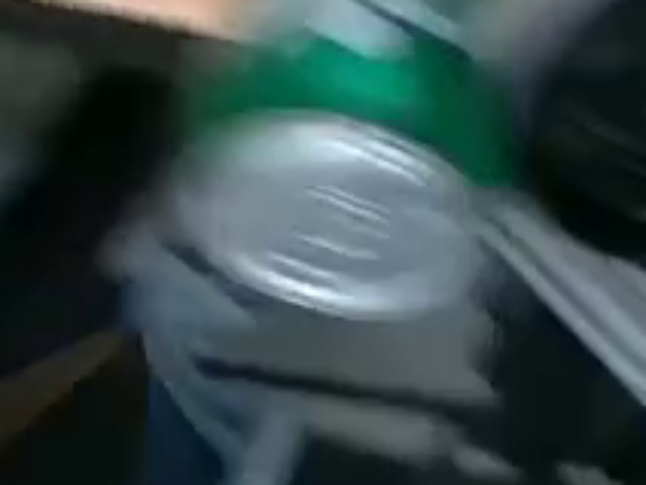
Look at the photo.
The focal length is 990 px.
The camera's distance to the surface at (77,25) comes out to thirteen inches.
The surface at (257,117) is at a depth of seven inches.
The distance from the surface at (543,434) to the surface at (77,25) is eleven inches.
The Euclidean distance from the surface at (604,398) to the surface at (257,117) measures twelve inches.
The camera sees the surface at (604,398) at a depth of seventeen inches.
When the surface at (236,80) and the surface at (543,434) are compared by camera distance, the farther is the surface at (543,434).
